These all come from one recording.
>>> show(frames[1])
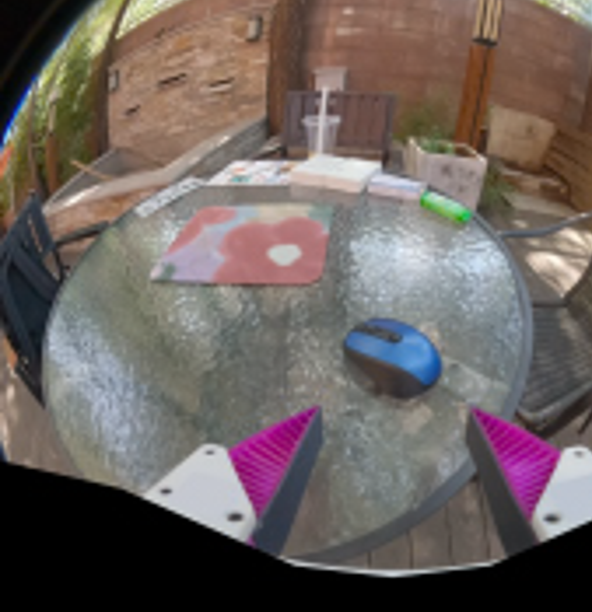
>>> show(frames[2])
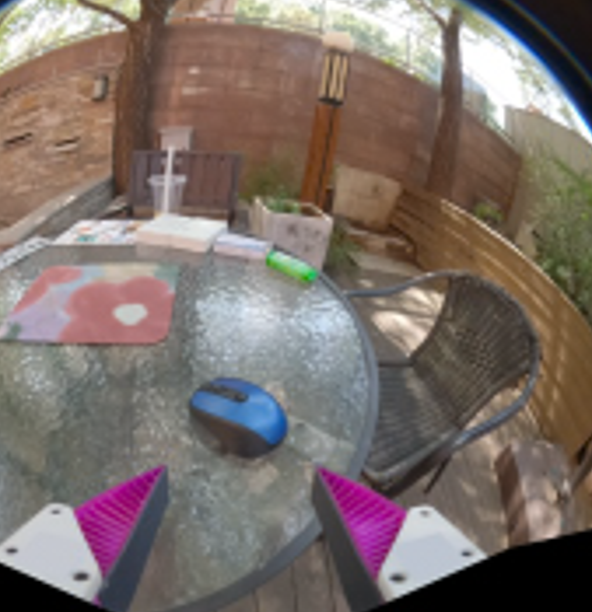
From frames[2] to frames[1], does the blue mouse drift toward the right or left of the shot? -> Right
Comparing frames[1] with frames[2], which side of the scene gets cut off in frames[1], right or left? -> Right
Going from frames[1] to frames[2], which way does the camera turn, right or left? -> Right
